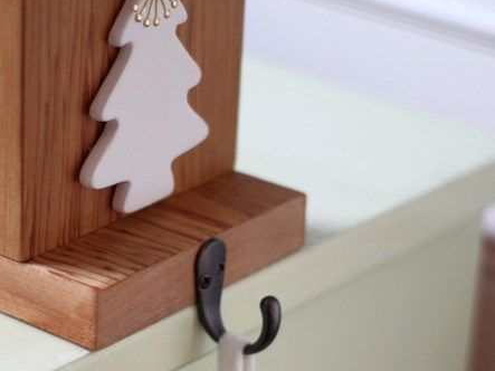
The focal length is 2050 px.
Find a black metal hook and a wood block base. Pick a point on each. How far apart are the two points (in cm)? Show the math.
Black metal hook: at (213, 297), depth ≈ 79.9 cm
Wood block base: at (135, 262), depth ≈ 76.9 cm
Difference across the image ≈ 3.2 cm
Depth difference = 79.9 - 76.9 = 3.0 cm
Total distance = √(difference across the image² + depth difference²) = √(3.2² + 3.0²) = 4.4 cm
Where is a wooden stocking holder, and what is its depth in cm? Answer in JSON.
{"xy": [55, 131], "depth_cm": 74.6}
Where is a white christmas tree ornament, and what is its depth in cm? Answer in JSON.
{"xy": [146, 91], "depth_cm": 77.2}
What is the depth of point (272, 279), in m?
0.834
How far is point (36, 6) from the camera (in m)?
0.719
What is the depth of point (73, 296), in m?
0.753
